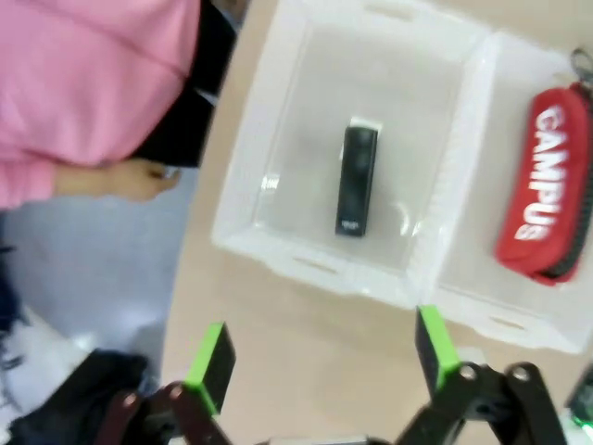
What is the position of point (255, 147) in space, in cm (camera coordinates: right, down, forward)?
(-4.6, -8.5, 34.6)

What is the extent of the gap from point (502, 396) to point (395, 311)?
0.30 m

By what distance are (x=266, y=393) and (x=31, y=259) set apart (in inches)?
87.13

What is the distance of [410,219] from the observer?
1.180 feet

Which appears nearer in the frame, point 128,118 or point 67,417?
point 128,118

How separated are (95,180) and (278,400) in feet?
1.40

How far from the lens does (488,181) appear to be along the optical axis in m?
0.33

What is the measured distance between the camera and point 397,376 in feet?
1.25

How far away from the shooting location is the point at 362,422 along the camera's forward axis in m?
0.40

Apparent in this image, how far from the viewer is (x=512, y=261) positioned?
0.934 ft

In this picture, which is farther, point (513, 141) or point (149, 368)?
point (149, 368)

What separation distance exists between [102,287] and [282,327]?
62.93 inches

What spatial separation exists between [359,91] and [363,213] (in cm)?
14.1

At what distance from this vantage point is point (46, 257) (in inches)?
67.47

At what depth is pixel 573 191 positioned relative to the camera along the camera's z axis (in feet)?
0.76

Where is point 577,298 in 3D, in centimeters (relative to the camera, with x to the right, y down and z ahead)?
(32.8, 8.3, 29.1)

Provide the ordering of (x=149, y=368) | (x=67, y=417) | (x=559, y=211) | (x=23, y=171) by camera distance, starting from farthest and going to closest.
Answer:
(x=149, y=368) > (x=67, y=417) > (x=23, y=171) > (x=559, y=211)

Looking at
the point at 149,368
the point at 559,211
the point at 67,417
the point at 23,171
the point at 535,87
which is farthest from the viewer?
the point at 149,368

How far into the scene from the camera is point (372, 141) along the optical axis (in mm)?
314

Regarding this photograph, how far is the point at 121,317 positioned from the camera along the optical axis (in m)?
1.58

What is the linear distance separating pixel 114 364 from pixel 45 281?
885 millimetres

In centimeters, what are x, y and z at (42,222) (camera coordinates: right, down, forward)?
(-162.9, -3.3, 170.0)

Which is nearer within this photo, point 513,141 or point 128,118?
point 513,141
